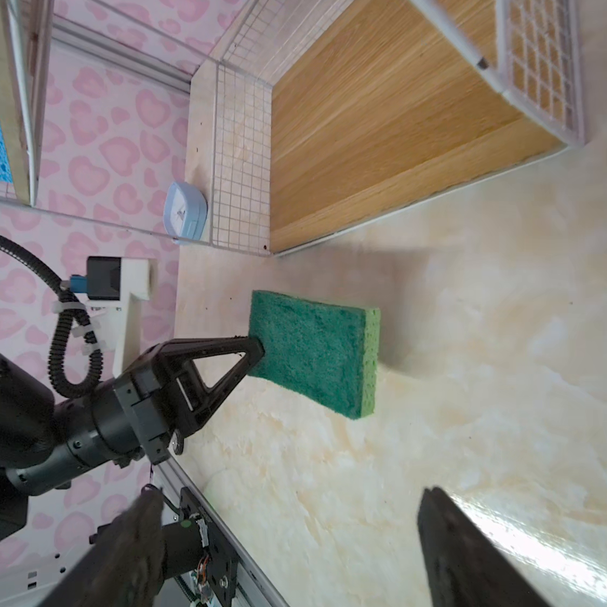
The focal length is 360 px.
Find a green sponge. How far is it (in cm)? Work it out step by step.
Position in the image: (318, 337)
Endpoints: (306, 395), (320, 302)
Span in pixels = sqrt((320 - 306)^2 + (395 - 302)^2) = 94 px
Actual span ≈ 6.6 cm
Depth = focal length * actual span / span in pixels = 360 * 6.6 / 94 = 25.3 cm
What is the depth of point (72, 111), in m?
0.699
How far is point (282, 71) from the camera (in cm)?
44.6
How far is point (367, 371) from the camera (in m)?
0.236
